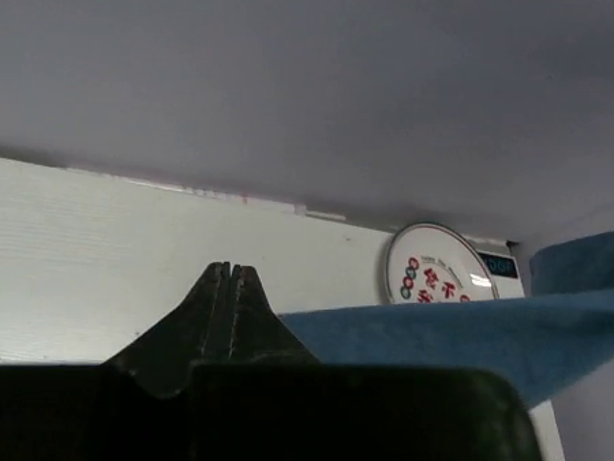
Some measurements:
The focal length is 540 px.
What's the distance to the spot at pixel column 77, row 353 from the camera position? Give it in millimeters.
Maybe 486 mm.

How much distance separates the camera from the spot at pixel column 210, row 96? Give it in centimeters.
Its depth is about 48 cm.

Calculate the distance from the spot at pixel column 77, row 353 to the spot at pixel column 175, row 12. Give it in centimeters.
That's roughly 32 cm.

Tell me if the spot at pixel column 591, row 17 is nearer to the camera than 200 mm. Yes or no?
No.

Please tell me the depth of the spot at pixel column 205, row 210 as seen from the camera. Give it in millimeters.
Around 618 mm.

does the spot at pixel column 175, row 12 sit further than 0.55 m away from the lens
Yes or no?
No.

